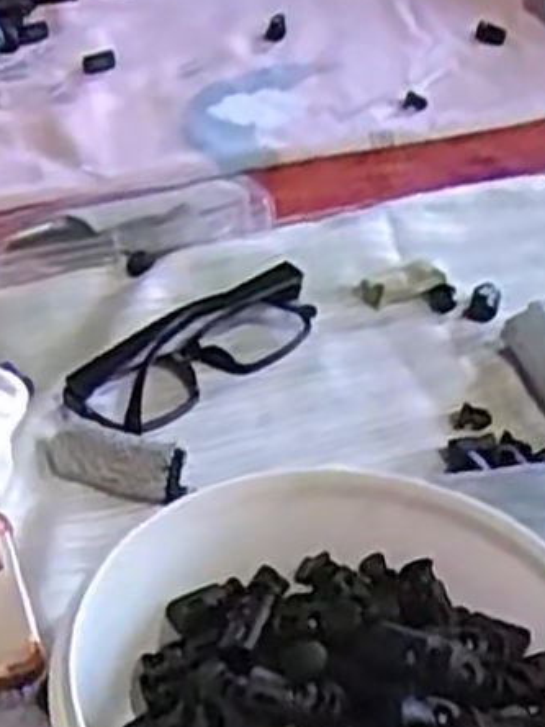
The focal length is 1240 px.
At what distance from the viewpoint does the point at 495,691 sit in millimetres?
362

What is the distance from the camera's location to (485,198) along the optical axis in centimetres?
72.5

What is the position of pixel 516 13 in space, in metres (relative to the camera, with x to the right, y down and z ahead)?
(0.175, -0.249, 0.942)

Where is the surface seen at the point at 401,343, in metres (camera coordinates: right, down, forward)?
(0.061, -0.009, 0.601)

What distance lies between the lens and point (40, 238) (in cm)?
61.8

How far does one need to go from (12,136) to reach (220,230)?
0.727 ft

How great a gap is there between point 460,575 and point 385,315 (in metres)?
0.24

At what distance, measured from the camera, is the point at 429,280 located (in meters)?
0.63

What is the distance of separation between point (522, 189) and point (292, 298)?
7.70 inches

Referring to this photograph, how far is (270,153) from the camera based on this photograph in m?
0.75

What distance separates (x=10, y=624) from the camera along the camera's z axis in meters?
0.43

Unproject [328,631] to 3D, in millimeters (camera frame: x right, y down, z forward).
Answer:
(18, 85, 388)

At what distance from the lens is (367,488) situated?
0.40m

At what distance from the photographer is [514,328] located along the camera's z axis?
58.3cm

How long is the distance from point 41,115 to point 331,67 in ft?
0.66

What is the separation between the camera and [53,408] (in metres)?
0.53

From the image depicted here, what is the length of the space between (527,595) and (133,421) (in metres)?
0.21

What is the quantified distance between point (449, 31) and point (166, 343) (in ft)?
1.48
